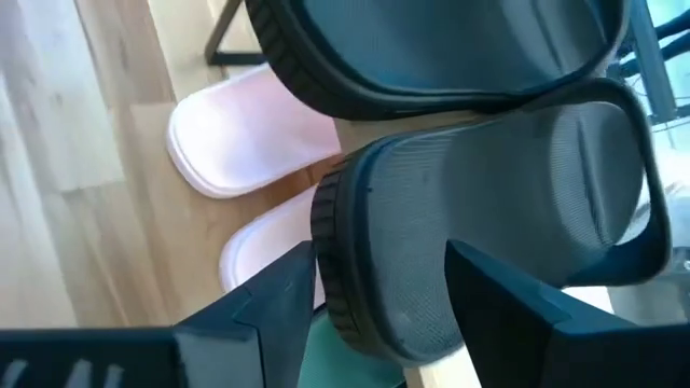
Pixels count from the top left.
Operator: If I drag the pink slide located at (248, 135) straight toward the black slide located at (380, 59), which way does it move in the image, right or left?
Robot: right
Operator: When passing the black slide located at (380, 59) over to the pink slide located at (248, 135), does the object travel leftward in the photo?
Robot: yes
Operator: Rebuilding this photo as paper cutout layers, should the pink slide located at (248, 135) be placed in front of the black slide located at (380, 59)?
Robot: no
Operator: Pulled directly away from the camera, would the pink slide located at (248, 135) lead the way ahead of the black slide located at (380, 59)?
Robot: yes
